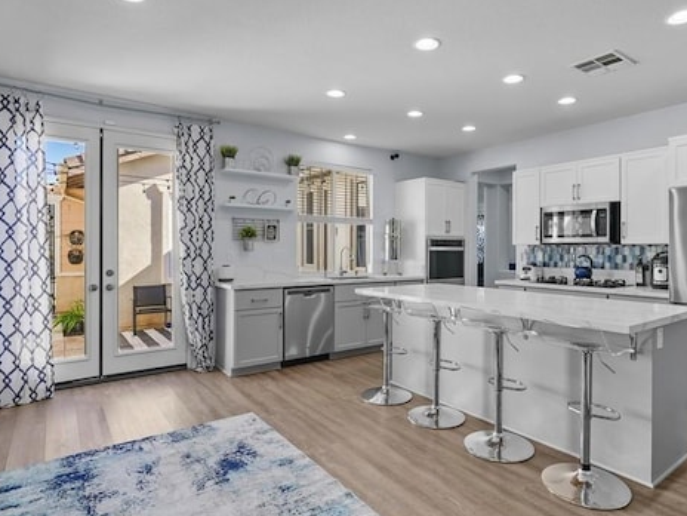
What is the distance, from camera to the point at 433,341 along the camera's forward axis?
148 inches

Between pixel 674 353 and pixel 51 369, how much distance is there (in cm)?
475

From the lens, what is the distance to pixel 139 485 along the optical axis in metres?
2.61

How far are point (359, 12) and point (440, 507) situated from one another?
2.77 metres

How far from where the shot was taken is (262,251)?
18.1 feet

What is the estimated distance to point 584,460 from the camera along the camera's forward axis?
2.44 m

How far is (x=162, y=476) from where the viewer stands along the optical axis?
2703mm

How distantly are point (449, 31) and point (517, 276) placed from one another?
11.8 feet

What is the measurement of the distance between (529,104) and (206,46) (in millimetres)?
2955

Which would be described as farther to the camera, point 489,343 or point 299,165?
point 299,165

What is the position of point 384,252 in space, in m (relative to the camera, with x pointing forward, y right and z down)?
(6.59, 0.60, -0.08)

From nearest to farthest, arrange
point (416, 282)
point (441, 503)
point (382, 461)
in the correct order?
point (441, 503) < point (382, 461) < point (416, 282)

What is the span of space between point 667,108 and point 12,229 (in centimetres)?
605

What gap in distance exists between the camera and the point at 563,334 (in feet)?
9.03

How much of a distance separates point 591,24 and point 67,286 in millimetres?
4768

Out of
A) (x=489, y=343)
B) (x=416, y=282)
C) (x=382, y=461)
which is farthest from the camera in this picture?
(x=416, y=282)

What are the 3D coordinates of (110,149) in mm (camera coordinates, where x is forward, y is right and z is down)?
(4635, -2225, -1051)

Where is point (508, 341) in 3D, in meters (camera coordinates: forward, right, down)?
(3.15, 1.16, 0.58)

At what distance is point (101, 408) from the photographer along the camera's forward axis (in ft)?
12.8

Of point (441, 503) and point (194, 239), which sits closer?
point (441, 503)

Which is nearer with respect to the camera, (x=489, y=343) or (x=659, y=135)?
(x=489, y=343)

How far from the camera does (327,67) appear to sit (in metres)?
3.61

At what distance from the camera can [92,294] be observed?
181 inches
